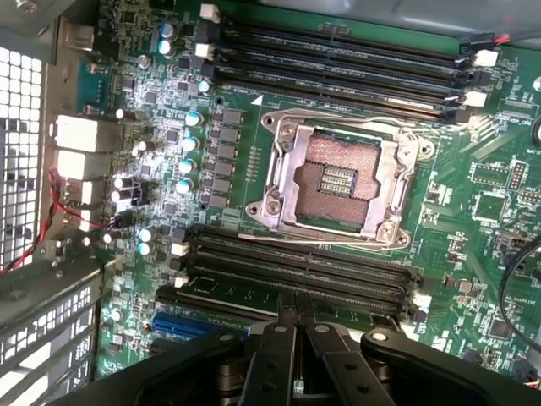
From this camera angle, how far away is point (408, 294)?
197mm

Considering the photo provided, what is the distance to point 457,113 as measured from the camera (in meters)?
0.170

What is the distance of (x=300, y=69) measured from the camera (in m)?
0.191

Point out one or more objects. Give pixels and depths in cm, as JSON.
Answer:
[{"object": "CPU socket", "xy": [331, 179], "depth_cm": 20.1}]

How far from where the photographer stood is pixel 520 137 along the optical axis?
0.615 feet

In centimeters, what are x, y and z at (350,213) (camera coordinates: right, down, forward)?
(4.9, 0.4, 20.2)

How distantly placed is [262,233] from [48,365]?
0.147m

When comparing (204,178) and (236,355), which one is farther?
(204,178)

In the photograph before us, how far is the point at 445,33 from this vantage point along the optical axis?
179 millimetres

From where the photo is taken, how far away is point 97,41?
0.596 feet

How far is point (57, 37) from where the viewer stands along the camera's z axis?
174 millimetres

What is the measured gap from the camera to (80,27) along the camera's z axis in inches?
7.02

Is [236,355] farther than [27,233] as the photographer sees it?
No

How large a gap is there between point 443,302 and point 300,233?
3.97 inches

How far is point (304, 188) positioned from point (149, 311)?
0.138 m

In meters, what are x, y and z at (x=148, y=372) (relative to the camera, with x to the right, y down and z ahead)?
(-0.030, 0.041, 0.082)

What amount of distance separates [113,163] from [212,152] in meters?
0.067

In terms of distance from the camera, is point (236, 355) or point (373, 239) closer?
point (236, 355)
